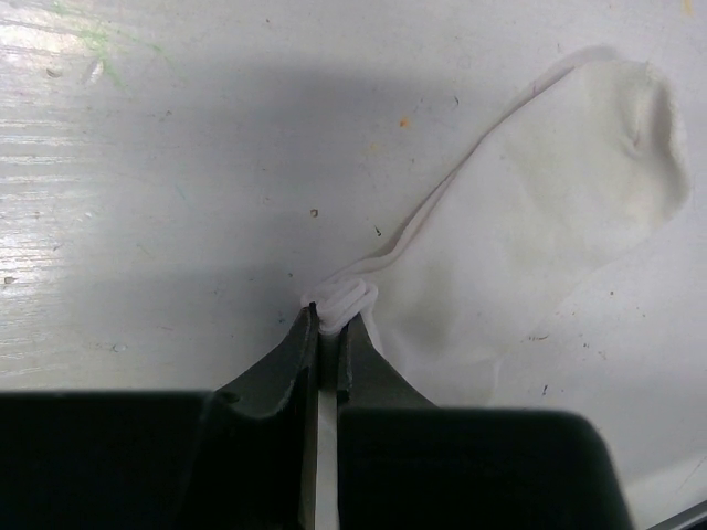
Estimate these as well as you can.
depth order point column 588, row 324 vs point column 136, row 342 - farther	Point column 588, row 324
point column 255, row 387 depth estimate	81 mm
more remote of point column 301, row 363 and point column 180, row 285	Point column 180, row 285
